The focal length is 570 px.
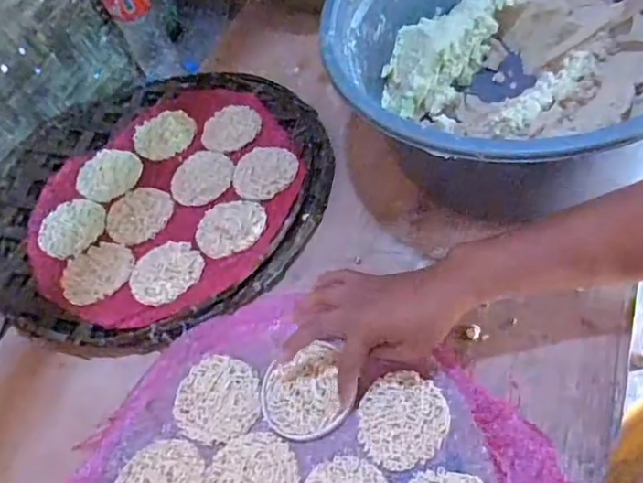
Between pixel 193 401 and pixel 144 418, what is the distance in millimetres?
51

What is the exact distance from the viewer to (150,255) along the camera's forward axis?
67.7cm

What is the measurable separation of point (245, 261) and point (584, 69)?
0.420 m

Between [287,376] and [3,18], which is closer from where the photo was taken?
[287,376]

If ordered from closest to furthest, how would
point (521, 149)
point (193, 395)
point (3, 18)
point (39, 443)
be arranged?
1. point (521, 149)
2. point (193, 395)
3. point (39, 443)
4. point (3, 18)

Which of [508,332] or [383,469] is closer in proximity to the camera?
[383,469]

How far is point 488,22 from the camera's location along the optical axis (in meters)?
0.716

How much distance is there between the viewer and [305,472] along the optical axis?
1.654ft

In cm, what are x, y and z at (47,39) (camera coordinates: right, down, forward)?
(-40.8, -30.5, 91.3)

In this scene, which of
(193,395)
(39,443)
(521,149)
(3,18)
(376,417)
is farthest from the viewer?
(3,18)

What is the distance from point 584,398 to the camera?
0.503 m

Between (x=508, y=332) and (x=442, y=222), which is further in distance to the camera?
(x=442, y=222)

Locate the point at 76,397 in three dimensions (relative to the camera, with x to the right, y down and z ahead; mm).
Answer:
(-256, 165, 653)

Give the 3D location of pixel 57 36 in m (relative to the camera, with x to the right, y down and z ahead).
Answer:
(-0.400, -0.316, 0.926)

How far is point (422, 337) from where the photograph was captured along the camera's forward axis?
0.484 metres

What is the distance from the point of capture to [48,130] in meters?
0.867

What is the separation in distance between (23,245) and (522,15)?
2.255 ft

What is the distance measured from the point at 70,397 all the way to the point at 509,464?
46.0 cm

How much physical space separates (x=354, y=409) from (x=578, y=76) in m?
0.408

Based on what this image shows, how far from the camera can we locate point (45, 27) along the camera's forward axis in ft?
2.973

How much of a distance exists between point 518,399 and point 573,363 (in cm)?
6.4

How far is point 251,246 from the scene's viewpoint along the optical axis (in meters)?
0.651

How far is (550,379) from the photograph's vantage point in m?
0.516
